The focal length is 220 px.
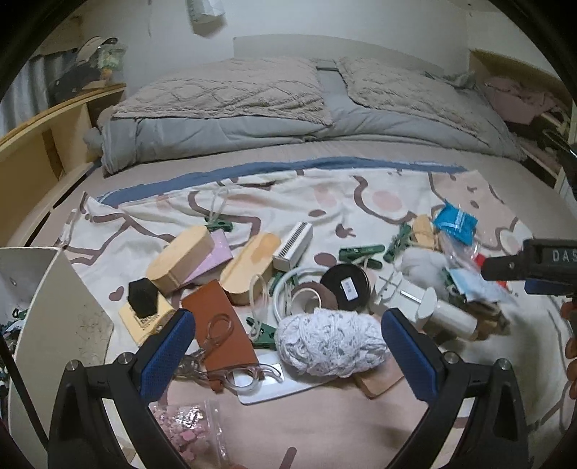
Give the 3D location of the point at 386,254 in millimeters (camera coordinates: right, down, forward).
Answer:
(115, 9, 239)

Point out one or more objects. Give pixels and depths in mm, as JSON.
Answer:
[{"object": "cartoon-printed blanket", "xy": [361, 188], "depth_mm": 327}]

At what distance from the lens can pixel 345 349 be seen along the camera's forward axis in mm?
131

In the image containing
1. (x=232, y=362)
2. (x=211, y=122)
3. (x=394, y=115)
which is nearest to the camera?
(x=232, y=362)

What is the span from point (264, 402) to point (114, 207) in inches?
15.18

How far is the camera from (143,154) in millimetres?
519

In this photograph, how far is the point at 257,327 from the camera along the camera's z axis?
0.18 m

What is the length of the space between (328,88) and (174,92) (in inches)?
19.12

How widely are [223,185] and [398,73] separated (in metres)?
0.80

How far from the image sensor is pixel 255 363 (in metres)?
0.16

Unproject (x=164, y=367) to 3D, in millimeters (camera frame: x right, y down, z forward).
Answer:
(-50, 50, 72)

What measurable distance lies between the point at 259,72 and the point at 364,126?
39.2cm

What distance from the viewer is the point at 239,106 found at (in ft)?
1.74

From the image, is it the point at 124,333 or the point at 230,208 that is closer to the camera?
the point at 124,333

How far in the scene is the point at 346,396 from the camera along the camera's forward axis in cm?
14.1

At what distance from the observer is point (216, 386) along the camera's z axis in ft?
0.48

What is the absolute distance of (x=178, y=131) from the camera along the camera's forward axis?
507 mm

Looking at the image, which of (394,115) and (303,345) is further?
(394,115)
